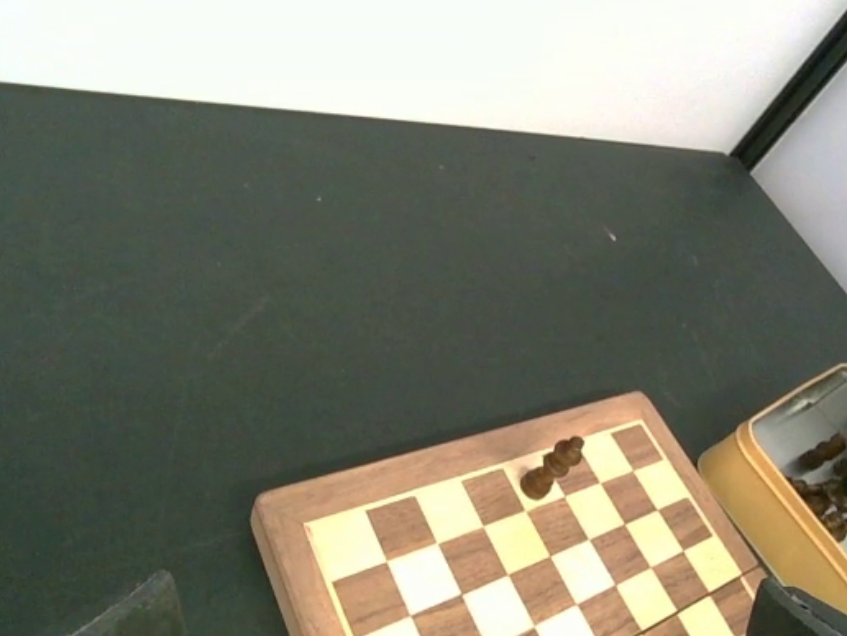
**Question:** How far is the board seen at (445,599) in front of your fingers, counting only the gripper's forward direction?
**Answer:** Approximately 7.1 inches

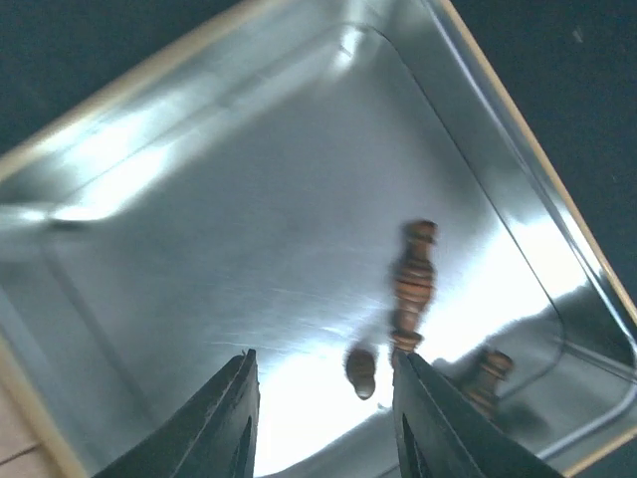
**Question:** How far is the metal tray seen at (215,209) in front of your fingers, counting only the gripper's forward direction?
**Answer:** Approximately 3.5 inches

